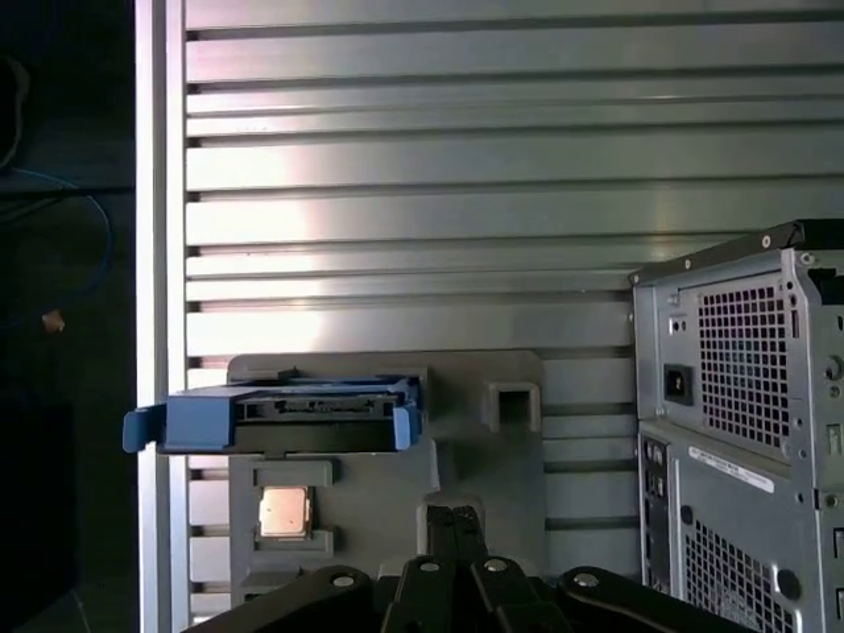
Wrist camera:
Input: 0.02 m of clearance, enough for the chip? (Y/N)
Output: N
Input: What is the distance between the chip at pixel (280,512) and the disk at pixel (284,413), measured point to point in meters? A rough figure will do. Just the number.
Output: 0.17
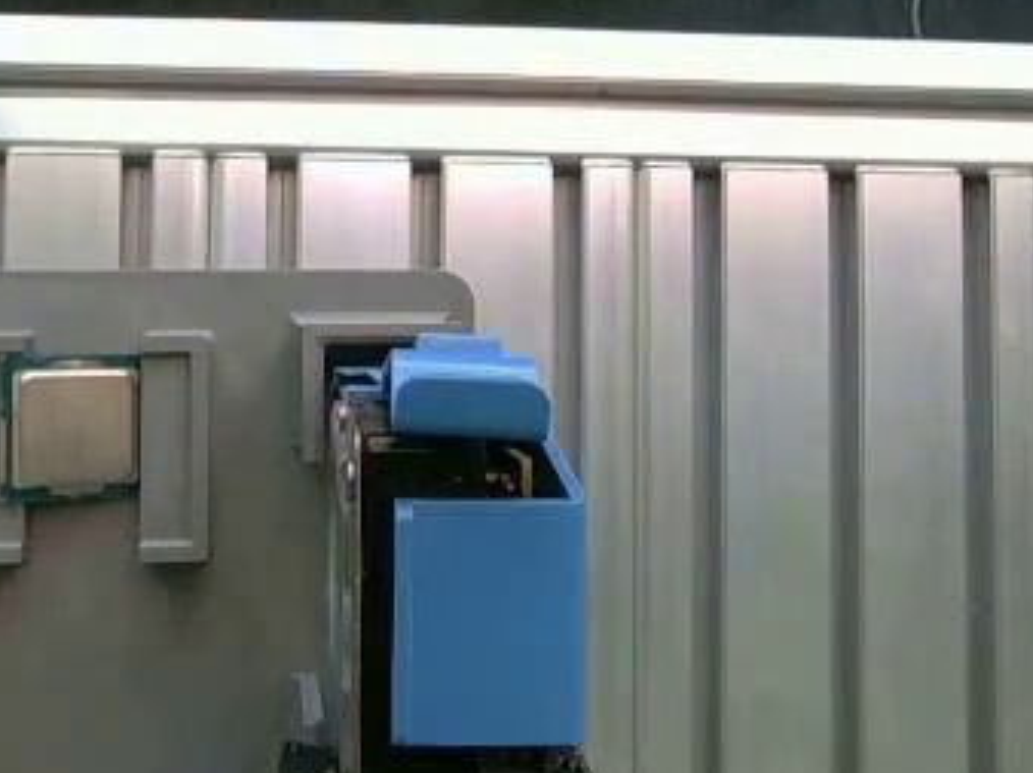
Input: 0.02 m of clearance, enough for the processor chip? (Y/N)
Output: N
Input: What is the distance between the processor chip at pixel (74,426) and the fixture plate at pixel (215,716), measured point to point in meters? A rough figure will do. Just the number.
Output: 0.08
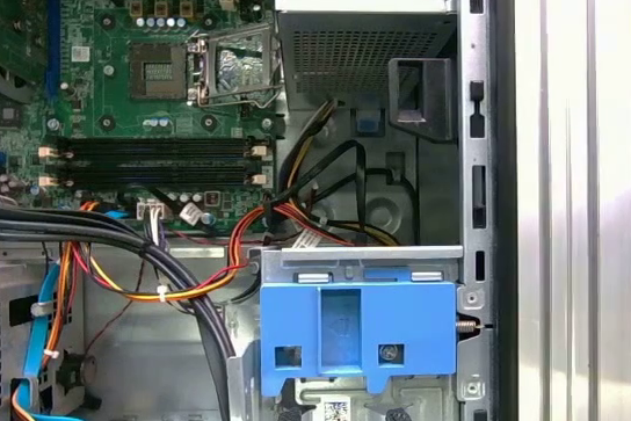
Input: 0.09 m of clearance, enough for the bracket? (Y/N)
Output: Y
Input: What is the distance between the bracket at pixel (355,335) and the silver metal drive cage at pixel (355,263), measured point to point in meters? A rough figure will do. Just the number.
Output: 0.03
